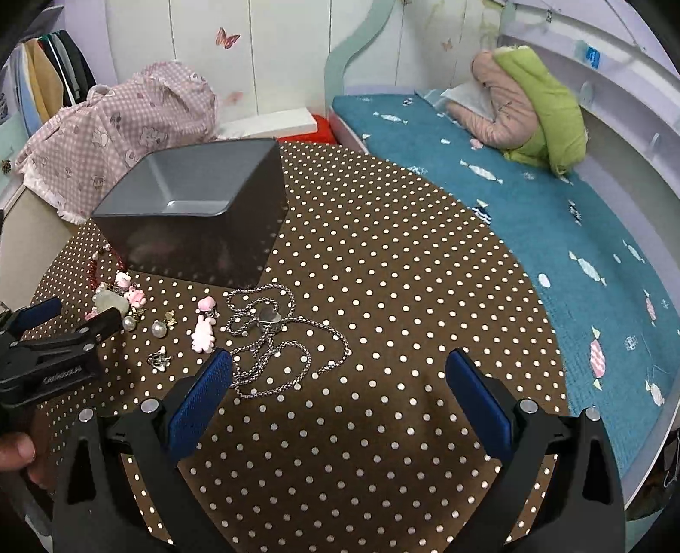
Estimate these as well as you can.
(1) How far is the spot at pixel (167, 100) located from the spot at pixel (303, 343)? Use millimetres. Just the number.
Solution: 1098
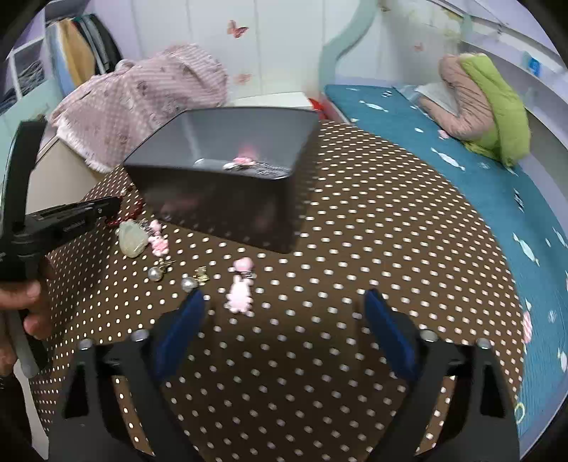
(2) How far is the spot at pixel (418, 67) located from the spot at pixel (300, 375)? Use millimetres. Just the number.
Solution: 1828
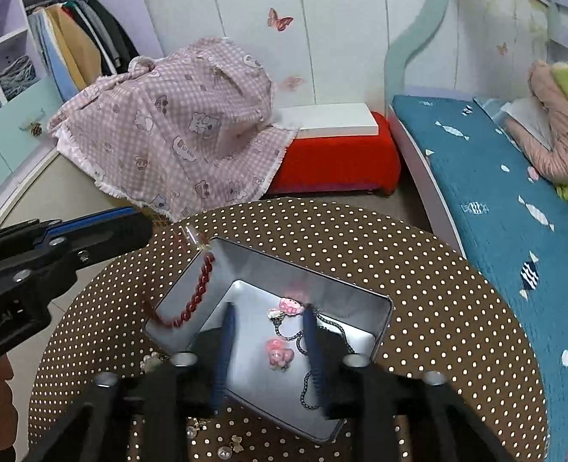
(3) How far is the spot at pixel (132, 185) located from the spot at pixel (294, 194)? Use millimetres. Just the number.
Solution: 796
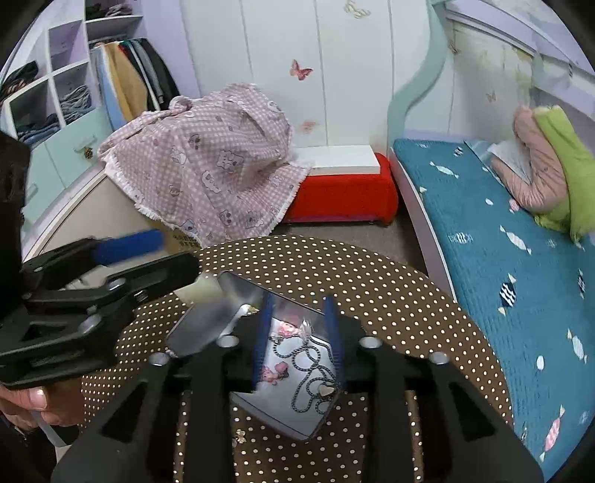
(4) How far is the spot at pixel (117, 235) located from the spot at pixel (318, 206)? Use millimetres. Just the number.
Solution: 1013
